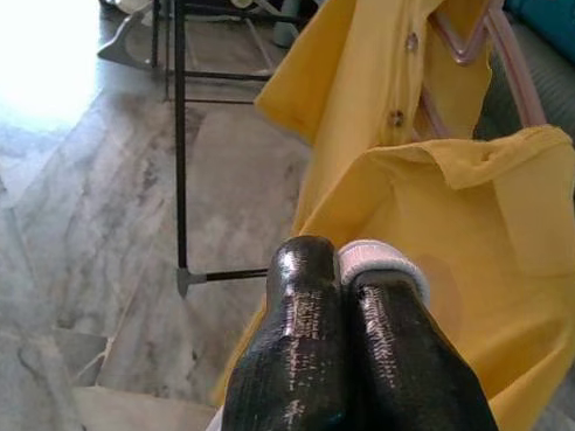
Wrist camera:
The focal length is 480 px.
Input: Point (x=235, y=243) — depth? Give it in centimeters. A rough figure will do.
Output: Somewhere near 110 centimeters.
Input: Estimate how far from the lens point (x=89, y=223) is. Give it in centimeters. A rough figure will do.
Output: 104 centimeters.
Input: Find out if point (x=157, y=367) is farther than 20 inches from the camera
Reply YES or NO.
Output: YES
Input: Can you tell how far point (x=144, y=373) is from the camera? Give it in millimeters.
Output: It's roughly 836 millimeters from the lens.
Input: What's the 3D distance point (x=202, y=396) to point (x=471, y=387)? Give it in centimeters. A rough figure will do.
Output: That's roughly 84 centimeters.
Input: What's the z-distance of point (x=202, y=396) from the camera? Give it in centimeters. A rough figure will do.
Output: Approximately 83 centimeters.
